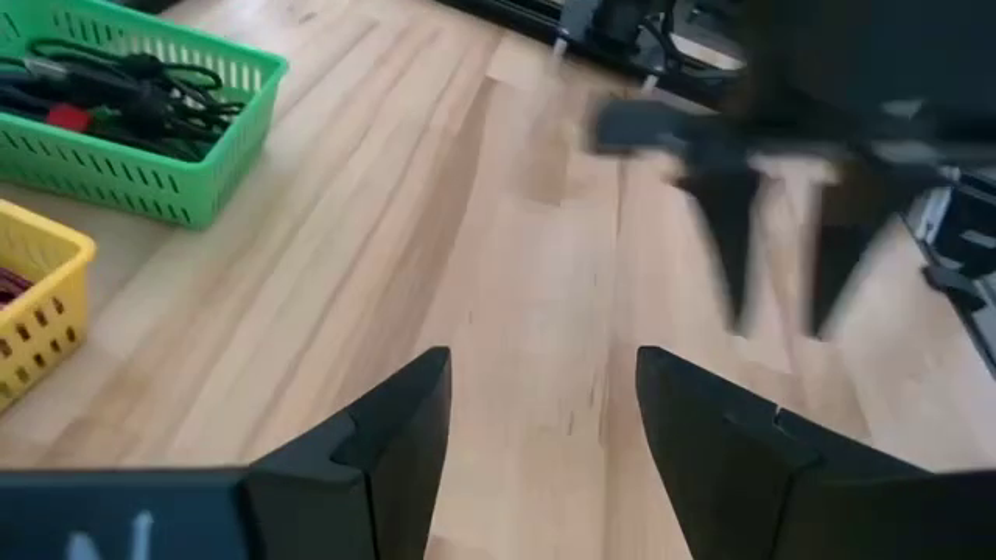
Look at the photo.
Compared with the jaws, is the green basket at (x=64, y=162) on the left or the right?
left

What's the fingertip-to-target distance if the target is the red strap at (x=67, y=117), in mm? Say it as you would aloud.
two hundred seventy-four millimetres

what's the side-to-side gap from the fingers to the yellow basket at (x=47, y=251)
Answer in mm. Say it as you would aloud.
one hundred eighty-nine millimetres left

